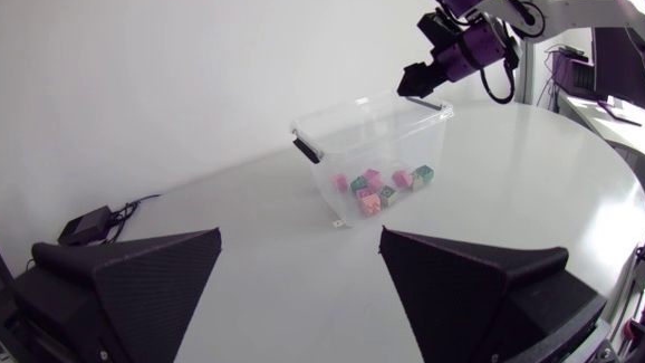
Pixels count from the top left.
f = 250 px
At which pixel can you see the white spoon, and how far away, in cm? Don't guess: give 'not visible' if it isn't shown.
not visible
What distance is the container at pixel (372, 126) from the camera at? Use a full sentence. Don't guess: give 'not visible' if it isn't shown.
The range from the camera to the container at pixel (372, 126) is 56.5cm.
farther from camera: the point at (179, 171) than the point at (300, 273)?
yes
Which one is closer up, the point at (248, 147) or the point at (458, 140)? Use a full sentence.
Comparing the point at (248, 147) with the point at (458, 140), the nearer to the camera is the point at (458, 140).
